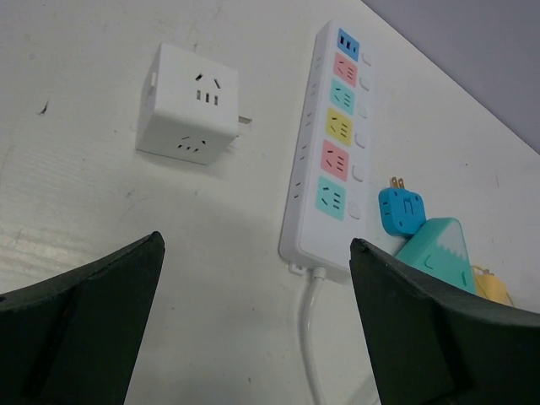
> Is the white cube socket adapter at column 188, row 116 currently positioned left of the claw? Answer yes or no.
yes
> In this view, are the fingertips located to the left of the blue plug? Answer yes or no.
yes
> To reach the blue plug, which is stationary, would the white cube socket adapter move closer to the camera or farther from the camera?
farther
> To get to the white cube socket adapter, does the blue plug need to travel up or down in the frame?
up
